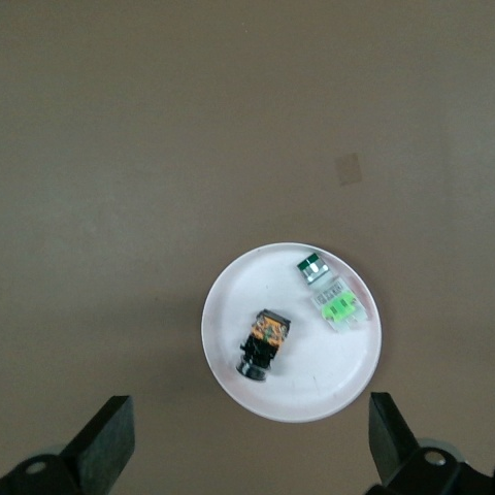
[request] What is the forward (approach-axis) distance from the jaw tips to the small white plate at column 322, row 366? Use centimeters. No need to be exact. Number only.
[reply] 25
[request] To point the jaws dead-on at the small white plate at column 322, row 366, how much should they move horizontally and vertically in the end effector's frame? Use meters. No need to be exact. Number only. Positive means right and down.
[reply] (0.06, 0.08)
